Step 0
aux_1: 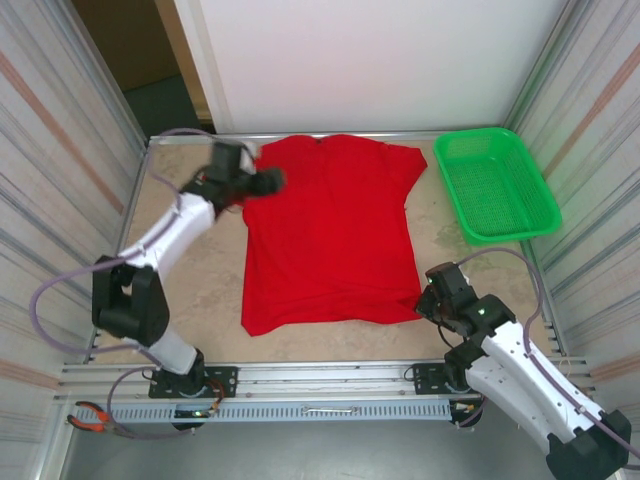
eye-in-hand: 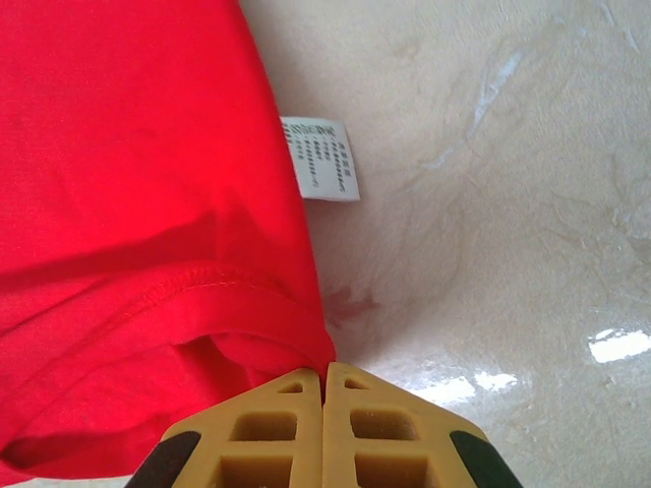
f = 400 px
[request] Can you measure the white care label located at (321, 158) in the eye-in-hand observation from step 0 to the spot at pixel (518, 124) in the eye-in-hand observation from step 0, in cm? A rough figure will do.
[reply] approx. 7 centimetres
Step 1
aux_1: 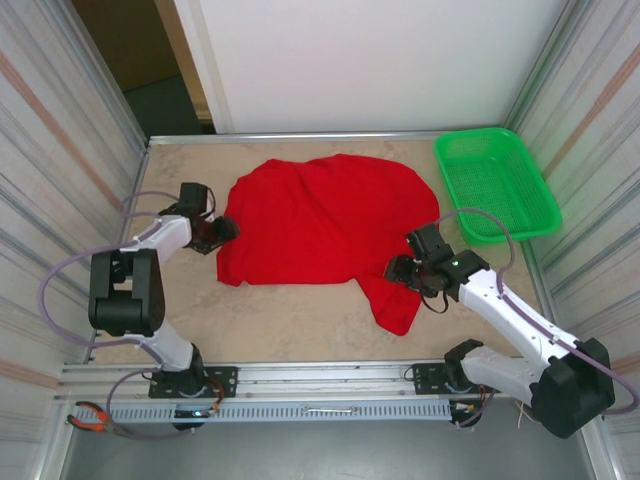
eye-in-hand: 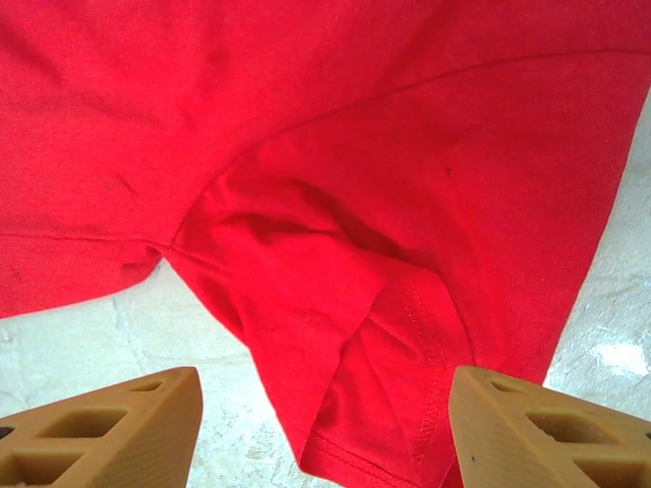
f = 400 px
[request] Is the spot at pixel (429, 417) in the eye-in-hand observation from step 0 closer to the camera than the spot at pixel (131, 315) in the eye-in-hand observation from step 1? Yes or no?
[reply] yes
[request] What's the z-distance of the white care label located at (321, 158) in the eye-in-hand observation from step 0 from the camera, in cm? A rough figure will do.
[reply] approx. 14 centimetres
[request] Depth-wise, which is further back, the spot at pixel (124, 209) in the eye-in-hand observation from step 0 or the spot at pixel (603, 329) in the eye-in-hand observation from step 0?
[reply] the spot at pixel (124, 209) in the eye-in-hand observation from step 0
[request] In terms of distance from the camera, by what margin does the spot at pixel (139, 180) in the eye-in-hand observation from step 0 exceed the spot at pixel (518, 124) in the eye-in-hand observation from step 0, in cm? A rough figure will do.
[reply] approx. 5 centimetres
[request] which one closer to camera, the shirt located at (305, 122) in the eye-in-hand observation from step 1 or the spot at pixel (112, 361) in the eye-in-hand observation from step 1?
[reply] the shirt located at (305, 122) in the eye-in-hand observation from step 1
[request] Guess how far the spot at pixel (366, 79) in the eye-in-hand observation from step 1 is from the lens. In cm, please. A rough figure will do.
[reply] approx. 16 centimetres
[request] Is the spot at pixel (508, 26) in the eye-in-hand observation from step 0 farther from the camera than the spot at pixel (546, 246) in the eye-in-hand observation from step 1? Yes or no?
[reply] no
